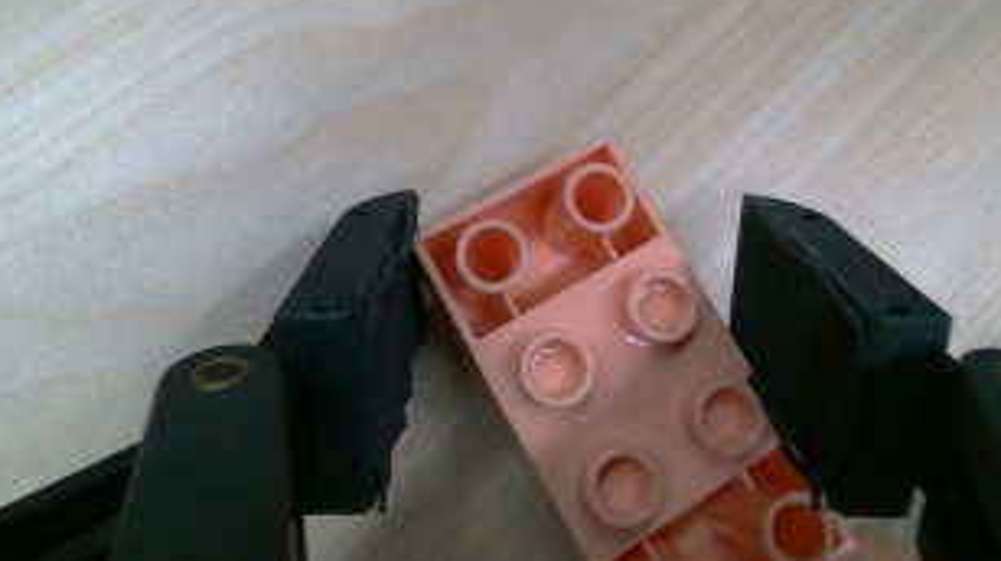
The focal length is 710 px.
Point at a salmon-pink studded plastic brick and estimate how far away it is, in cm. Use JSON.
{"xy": [614, 376], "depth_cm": 8.4}
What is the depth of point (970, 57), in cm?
13.5
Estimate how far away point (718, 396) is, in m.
0.083
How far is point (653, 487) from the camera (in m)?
0.088
